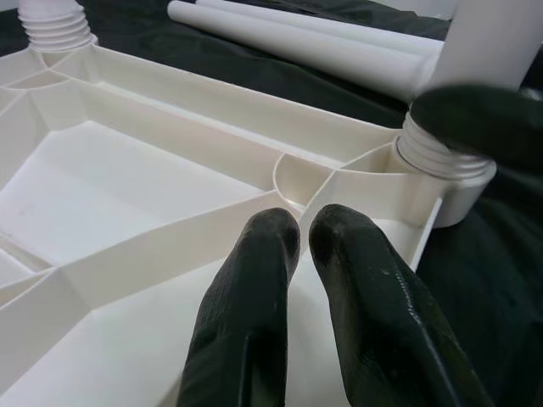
Of the pair point (367, 45) and point (509, 332), the one farther out is point (367, 45).
From the viewpoint of this photo, point (272, 83) is 31 cm away.
The photo places point (55, 61) at a depth of 28 cm.
